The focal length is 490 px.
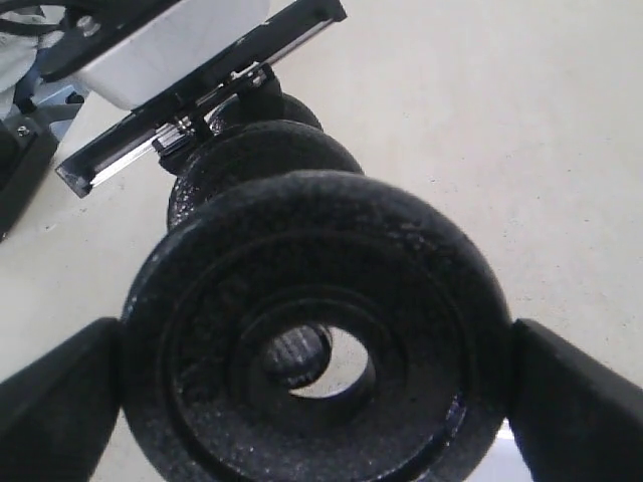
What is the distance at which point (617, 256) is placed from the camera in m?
0.322

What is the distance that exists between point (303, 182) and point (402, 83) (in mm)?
443

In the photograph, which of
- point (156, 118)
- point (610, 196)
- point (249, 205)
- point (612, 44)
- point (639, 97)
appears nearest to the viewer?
point (249, 205)

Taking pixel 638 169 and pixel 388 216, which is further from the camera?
pixel 638 169

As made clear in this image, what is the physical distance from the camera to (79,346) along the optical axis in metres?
0.099

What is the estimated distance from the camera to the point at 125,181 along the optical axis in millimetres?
459

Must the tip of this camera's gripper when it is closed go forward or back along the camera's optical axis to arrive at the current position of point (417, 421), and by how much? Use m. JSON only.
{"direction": "back", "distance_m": 0.022}

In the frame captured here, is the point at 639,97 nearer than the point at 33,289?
No

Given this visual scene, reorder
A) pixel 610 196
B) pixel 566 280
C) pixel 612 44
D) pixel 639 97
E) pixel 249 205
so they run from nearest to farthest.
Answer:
pixel 249 205 → pixel 566 280 → pixel 610 196 → pixel 639 97 → pixel 612 44

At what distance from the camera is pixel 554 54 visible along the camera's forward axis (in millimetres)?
498

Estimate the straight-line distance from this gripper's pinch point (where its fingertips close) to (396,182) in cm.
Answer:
29.6

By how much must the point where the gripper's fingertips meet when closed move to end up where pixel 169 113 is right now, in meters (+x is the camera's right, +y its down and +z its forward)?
(-0.063, -0.076, 0.089)

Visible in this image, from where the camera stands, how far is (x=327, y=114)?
48.5 centimetres

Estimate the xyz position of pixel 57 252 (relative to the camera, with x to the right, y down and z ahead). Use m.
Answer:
(-0.214, 0.027, 0.406)

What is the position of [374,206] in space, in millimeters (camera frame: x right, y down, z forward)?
(10, -2, 89)

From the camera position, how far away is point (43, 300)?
1.219ft

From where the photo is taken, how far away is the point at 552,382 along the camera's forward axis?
0.096 m

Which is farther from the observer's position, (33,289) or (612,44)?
(612,44)

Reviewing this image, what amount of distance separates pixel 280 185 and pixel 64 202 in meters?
0.426

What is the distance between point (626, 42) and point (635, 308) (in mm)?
326

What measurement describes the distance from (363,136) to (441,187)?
3.84 inches

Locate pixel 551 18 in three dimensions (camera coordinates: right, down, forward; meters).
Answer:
(0.254, -0.222, 0.550)

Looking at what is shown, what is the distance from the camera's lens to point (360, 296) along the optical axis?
92mm

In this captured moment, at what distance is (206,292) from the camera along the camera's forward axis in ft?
0.297

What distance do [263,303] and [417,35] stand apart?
0.540 m

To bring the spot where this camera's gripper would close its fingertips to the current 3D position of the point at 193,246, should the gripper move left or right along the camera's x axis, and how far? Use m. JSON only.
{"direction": "left", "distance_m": 0.022}

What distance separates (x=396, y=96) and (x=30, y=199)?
35.7 cm
